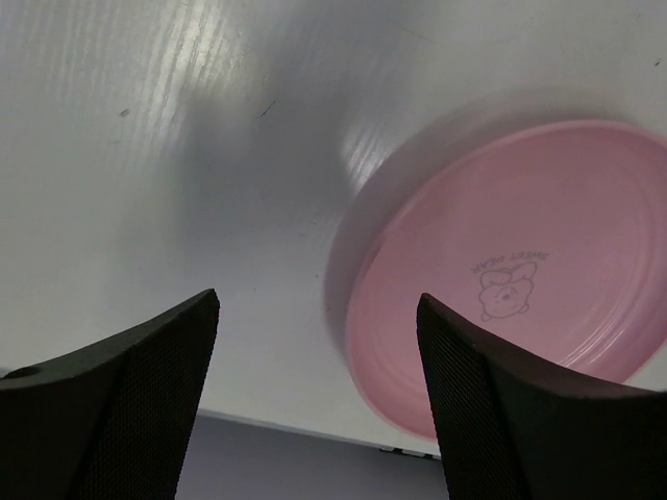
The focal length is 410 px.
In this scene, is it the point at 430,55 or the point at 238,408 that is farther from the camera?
the point at 238,408

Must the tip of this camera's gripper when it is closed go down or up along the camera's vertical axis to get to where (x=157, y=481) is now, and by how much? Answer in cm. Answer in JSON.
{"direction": "down", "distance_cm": 4.0}

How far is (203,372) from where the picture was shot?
5.37 inches

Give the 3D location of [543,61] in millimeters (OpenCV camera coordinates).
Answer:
(93, -84, 178)

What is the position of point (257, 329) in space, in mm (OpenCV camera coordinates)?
(-40, 42, 221)

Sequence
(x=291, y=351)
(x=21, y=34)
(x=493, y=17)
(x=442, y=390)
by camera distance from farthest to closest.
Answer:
(x=291, y=351) > (x=493, y=17) > (x=21, y=34) > (x=442, y=390)

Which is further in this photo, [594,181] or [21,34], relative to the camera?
[594,181]

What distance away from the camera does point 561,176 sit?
197 mm

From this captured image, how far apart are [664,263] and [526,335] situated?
8.5 centimetres

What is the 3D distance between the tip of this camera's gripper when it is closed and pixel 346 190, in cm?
6.4

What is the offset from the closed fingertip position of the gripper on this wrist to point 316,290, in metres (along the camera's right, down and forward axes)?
(-0.002, 0.002, 0.066)

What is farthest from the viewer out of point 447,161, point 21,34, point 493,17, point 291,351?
point 291,351

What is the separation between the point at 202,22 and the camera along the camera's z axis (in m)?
0.151

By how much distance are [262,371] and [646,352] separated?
233 millimetres

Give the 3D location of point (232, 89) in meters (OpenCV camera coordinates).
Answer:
(-0.040, -0.066, 0.163)

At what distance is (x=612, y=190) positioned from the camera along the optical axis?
8.09 inches

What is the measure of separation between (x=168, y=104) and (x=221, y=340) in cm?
12.2

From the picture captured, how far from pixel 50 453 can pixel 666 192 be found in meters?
0.266

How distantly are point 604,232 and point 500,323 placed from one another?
0.247 ft

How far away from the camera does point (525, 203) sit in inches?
8.07

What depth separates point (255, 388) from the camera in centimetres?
24.1

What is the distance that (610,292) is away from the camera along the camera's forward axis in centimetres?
23.7

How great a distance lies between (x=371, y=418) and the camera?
272mm

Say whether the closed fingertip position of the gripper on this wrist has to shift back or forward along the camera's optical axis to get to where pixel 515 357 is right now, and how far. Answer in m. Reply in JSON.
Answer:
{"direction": "back", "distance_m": 0.060}

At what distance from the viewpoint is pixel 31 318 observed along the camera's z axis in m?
0.193

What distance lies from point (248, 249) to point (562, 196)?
160 mm

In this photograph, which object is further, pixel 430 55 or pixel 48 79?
pixel 430 55
